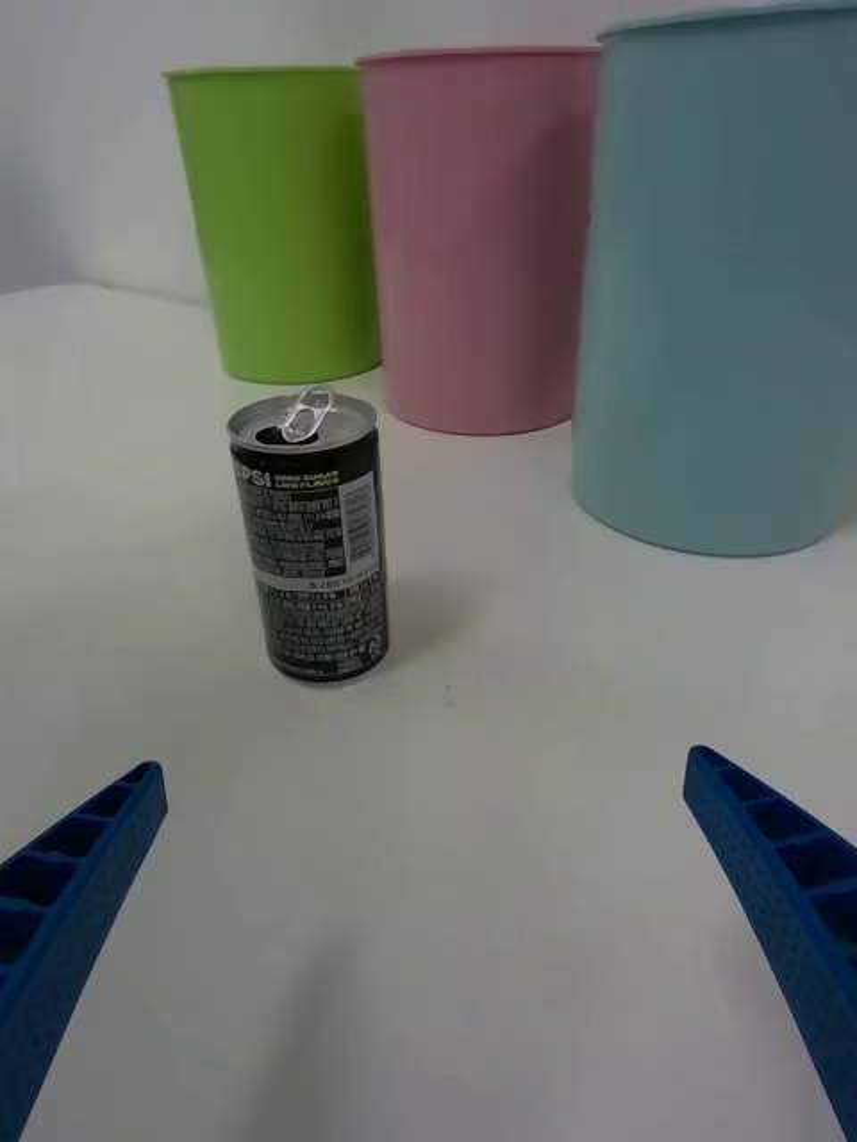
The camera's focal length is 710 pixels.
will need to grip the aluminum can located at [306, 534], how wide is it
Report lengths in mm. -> approx. 49 millimeters
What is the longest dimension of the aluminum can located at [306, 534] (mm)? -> approx. 112 millimeters
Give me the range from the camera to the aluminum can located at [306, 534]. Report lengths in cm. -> approx. 24.2 centimeters
